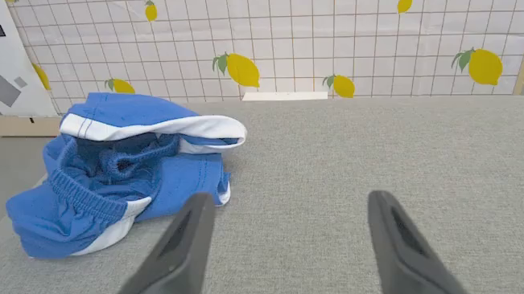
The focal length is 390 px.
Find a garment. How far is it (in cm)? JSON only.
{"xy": [127, 172], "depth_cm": 34.0}
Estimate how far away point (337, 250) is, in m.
0.281
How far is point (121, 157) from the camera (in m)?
0.328
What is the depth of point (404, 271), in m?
0.081
